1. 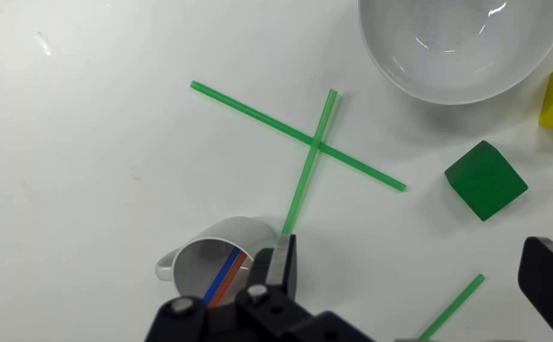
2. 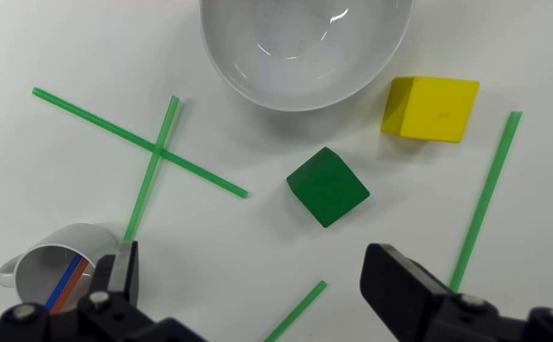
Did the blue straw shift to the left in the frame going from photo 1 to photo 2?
yes
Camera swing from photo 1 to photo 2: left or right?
right
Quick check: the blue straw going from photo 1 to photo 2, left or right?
left
